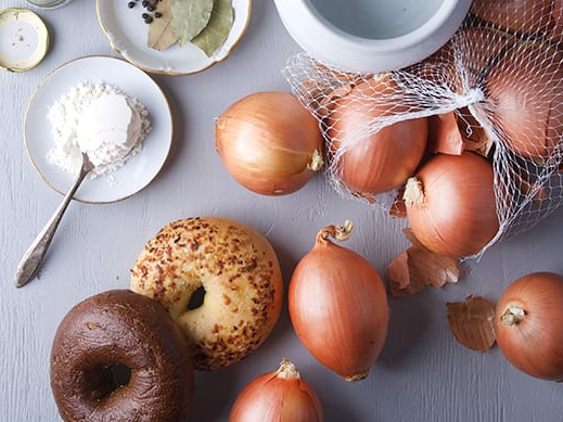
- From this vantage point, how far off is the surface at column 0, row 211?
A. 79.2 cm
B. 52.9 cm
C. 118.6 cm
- A. 79.2 cm
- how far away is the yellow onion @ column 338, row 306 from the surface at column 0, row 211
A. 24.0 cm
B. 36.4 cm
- A. 24.0 cm
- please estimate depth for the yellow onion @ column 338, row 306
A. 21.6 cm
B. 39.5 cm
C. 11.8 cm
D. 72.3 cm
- D. 72.3 cm
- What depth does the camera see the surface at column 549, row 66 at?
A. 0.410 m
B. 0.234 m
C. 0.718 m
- C. 0.718 m
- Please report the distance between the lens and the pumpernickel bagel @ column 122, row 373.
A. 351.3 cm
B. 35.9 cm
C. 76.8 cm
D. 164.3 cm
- C. 76.8 cm
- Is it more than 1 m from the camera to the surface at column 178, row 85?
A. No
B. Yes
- A. No
